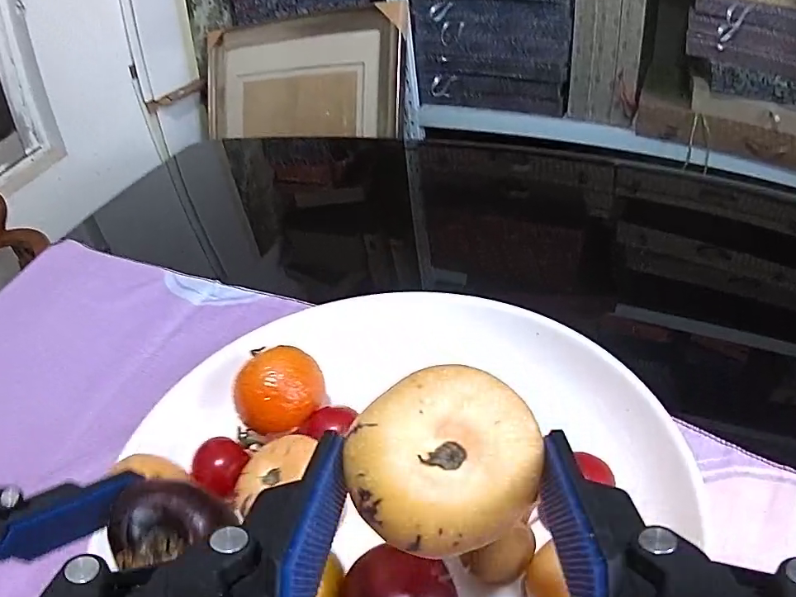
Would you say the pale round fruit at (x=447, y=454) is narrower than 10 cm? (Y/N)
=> Y
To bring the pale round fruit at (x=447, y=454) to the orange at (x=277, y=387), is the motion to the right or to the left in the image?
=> left
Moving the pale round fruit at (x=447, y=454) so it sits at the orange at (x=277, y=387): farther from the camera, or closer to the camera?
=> farther
